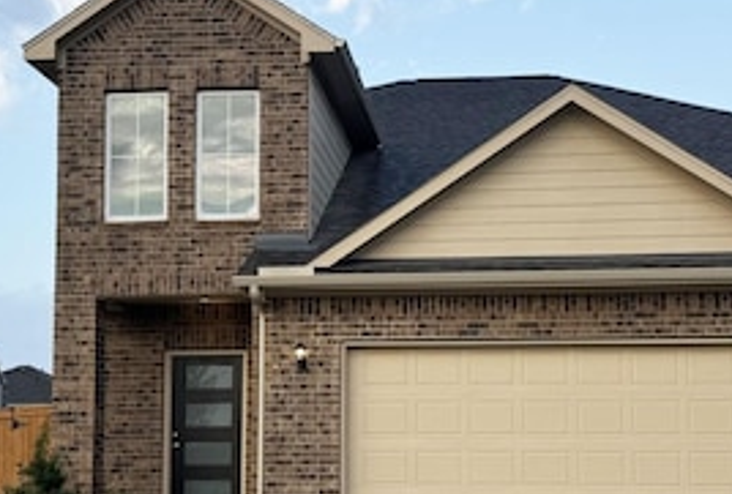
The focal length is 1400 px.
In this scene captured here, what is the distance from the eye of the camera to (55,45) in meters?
16.9

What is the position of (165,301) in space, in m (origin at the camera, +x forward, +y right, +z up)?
(16.84, -2.37, -0.64)

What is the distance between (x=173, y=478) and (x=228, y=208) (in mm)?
3390

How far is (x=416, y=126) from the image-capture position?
2035cm

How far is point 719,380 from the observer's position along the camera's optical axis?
48.0 feet

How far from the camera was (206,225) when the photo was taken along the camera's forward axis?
53.9 ft

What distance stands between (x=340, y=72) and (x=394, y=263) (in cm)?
289

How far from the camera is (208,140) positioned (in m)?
16.6

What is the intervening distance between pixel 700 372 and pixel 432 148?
19.3 feet

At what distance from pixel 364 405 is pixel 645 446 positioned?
305 cm

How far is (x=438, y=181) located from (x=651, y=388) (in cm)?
320

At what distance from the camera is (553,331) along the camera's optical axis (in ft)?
48.9

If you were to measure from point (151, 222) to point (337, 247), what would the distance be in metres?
2.53

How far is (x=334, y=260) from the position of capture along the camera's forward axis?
598 inches

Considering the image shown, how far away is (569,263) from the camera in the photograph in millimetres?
14943

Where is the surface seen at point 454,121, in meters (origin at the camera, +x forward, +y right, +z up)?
(20.17, 1.29, 1.82)

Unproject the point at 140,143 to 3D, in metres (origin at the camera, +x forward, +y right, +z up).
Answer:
(16.72, -2.65, 1.23)

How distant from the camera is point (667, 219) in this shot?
15.0 metres
